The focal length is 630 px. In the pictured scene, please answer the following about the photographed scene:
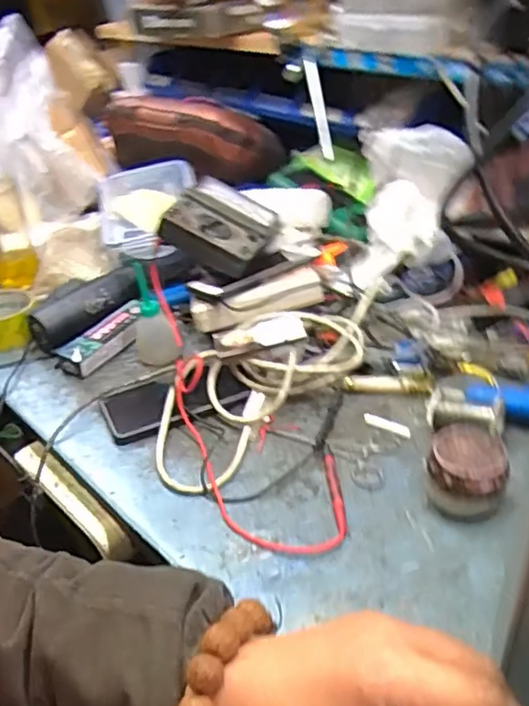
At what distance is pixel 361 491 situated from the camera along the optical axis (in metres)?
0.542

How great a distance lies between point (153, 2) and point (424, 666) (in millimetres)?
1096

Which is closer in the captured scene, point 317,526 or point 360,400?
point 317,526

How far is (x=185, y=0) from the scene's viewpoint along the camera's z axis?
1.019 metres

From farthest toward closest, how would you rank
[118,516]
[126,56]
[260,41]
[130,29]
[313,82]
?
[126,56] > [130,29] > [260,41] > [313,82] > [118,516]

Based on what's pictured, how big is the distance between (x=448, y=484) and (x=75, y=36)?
1.354 meters

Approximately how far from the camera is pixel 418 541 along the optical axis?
0.490 meters

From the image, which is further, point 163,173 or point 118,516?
point 163,173

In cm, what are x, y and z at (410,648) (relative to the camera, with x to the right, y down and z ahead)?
(6.7, 13.6, 28.2)

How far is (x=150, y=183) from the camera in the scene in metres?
1.045

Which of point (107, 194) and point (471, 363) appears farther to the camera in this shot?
point (107, 194)

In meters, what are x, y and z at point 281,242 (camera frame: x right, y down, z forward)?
(0.023, -0.144, 0.852)

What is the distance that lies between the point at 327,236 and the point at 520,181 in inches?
10.75

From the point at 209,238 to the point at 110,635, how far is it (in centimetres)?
49.5

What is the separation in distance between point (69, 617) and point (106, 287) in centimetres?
53.4

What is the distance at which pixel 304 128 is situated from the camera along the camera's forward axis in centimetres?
108.0

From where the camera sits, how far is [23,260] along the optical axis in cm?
88.3

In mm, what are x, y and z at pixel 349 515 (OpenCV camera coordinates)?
(71, 136, 521)

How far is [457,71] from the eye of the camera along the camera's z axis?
742mm

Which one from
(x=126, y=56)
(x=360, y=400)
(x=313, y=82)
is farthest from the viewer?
(x=126, y=56)

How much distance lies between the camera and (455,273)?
76.6 cm

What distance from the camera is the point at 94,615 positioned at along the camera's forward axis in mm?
340

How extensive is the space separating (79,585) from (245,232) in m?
0.506
